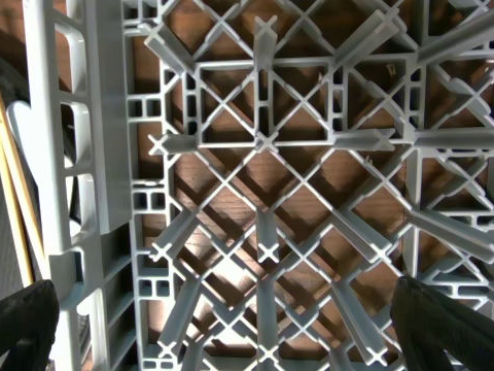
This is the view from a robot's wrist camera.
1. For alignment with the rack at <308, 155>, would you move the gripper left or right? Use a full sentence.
To bring the tool in line with the rack at <308, 155>, nudge it right.
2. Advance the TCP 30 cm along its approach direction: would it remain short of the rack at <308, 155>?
no
